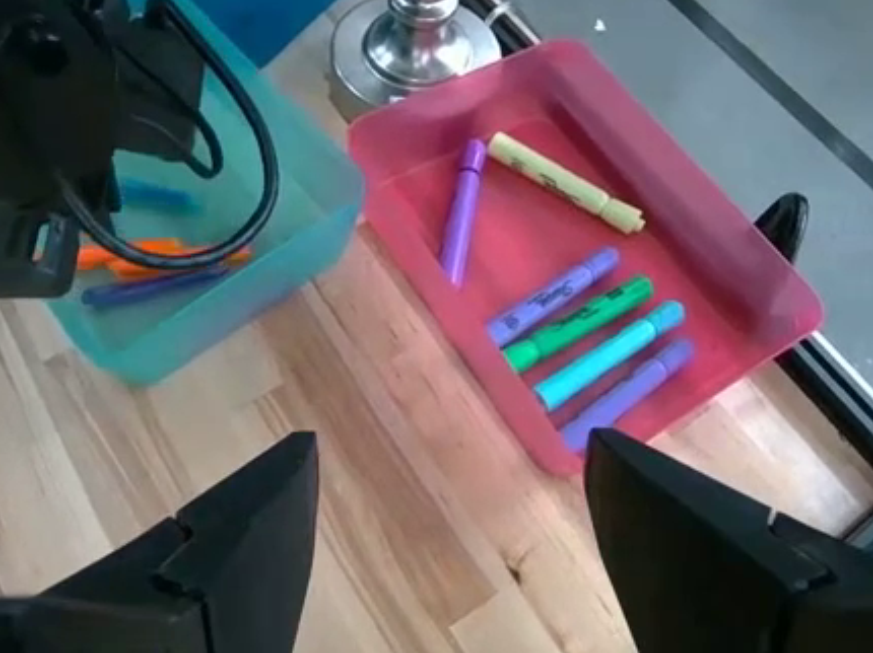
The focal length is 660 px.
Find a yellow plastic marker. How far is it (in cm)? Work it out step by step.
Position in the image: (510, 151)
Endpoints: (492, 142), (642, 227)
Apparent size = √((642 - 492)² + (227 - 142)²) = 172 px
Real size ≈ 11.9 cm
Distance from the camera = focal length · real size / apparent size = 660 · 11.9 / 172 = 45.7 cm
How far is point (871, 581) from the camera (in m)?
0.06
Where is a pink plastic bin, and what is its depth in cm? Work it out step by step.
Position in the image: (545, 98)
Endpoints: (441, 325), (686, 155)
Apparent size = √((686 - 441)² + (325 - 155)²) = 298 px
Real size ≈ 19.6 cm
Distance from the camera = focal length · real size / apparent size = 660 · 19.6 / 298 = 43.4 cm
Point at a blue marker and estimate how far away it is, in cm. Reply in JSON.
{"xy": [569, 382], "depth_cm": 39.4}
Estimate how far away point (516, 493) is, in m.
0.38
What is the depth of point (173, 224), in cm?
43.9
